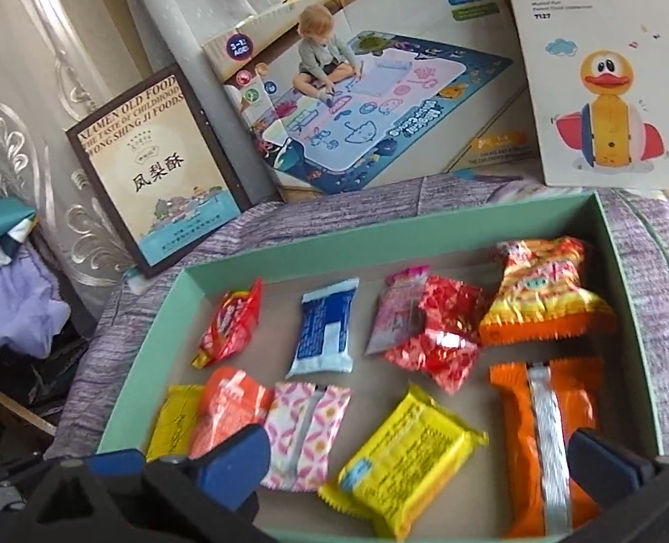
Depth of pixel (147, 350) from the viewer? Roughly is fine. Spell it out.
Fifteen inches.

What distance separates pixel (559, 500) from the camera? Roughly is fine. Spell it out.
Eight inches.

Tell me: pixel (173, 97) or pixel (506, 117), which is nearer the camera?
Pixel (506, 117).

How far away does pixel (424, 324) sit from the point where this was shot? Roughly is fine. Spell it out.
Twelve inches.

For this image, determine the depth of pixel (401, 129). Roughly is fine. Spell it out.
Eighteen inches.

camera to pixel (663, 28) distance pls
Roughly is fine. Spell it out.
Ten inches.

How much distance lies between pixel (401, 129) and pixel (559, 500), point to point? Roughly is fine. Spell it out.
Fifteen inches.

